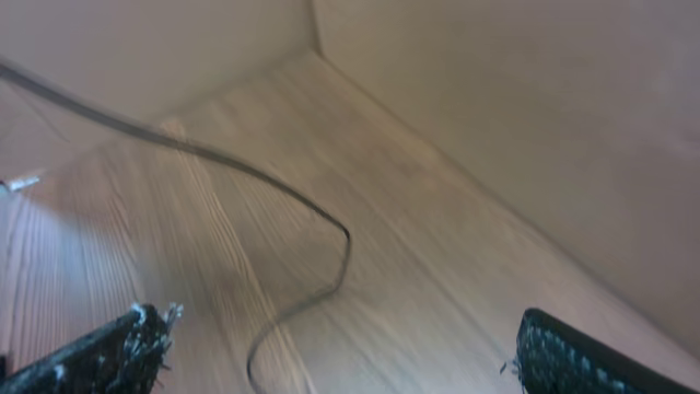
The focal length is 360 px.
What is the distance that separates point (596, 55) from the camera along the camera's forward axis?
1.077 ft

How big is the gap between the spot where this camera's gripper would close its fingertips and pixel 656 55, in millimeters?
352

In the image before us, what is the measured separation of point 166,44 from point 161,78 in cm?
7.7

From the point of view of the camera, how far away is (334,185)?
2.059 feet

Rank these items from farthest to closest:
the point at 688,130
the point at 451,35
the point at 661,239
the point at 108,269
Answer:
the point at 108,269
the point at 451,35
the point at 661,239
the point at 688,130

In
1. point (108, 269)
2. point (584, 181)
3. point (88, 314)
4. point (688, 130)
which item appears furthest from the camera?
point (108, 269)

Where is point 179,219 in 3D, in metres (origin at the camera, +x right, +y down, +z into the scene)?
(-0.299, 0.043, 0.632)

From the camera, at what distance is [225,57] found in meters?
0.838

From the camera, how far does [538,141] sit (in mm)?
438

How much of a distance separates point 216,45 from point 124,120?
0.270 metres

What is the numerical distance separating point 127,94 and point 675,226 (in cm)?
94.2

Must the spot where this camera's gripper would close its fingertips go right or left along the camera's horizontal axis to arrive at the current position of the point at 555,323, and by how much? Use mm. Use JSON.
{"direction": "right", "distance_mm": 49}

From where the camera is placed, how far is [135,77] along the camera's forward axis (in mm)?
757

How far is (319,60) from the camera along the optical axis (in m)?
0.894

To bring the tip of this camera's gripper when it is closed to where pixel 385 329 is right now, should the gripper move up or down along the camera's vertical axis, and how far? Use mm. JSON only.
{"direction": "down", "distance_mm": 140}

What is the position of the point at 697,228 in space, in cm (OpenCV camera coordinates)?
(32.6, 3.1, 32.8)

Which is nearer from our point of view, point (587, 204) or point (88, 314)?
point (587, 204)

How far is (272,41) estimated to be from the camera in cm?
87.7

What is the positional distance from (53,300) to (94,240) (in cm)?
11.3

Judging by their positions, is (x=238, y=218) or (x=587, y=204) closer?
(x=587, y=204)

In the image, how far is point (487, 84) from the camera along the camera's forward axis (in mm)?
466

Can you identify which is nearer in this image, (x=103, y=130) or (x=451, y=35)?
(x=451, y=35)

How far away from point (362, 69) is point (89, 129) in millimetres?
610

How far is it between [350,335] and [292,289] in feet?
0.357

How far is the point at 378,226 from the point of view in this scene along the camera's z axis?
1.840ft

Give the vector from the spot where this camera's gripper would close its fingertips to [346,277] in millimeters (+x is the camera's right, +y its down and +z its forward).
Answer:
(-1, 84, 420)

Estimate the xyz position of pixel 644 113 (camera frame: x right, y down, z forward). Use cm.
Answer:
(26.9, -7.4, 31.7)
